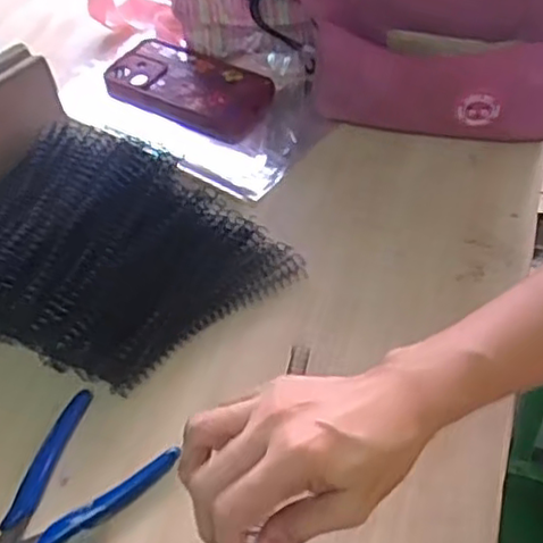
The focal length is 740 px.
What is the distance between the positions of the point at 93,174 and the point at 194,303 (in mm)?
139

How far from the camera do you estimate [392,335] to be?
0.56 meters

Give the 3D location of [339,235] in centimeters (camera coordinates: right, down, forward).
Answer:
(5.8, -3.1, 63.0)

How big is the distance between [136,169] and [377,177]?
216 mm

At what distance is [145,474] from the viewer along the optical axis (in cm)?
49.6

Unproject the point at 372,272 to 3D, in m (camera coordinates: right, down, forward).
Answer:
(0.083, 0.000, 0.603)

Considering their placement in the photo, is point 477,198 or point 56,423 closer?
point 56,423

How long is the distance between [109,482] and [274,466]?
196mm

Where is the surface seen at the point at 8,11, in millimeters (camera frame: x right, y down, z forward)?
(-326, -324, 931)

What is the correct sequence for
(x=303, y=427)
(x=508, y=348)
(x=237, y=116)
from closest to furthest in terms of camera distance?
(x=303, y=427)
(x=508, y=348)
(x=237, y=116)

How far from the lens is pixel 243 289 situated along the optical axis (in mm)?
590

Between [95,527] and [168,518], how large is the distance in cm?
4.6

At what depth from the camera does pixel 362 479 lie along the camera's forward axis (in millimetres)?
371

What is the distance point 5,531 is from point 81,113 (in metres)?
0.48

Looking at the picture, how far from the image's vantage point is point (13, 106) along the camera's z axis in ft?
2.11

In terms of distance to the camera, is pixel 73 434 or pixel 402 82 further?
pixel 402 82

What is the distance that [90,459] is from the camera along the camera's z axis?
527 mm

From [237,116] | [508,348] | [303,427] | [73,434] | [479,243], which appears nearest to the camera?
[303,427]

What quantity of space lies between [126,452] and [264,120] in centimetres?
34.9

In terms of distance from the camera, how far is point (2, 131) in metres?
0.65

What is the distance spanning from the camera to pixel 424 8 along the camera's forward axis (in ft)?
2.12

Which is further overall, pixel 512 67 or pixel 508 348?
pixel 512 67

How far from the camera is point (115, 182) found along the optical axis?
0.61m
